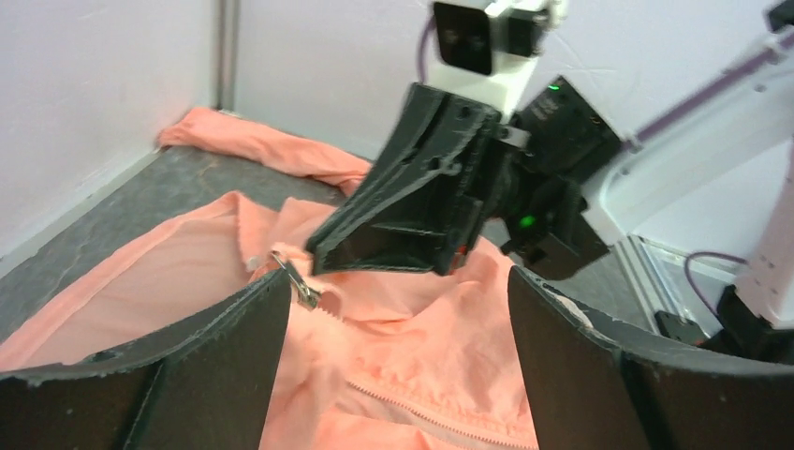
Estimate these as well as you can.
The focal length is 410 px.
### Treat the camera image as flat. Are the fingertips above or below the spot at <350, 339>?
above

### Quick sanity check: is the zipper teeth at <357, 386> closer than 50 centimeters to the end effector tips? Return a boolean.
true

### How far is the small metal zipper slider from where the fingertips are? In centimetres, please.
6.0

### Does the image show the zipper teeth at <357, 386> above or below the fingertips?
below

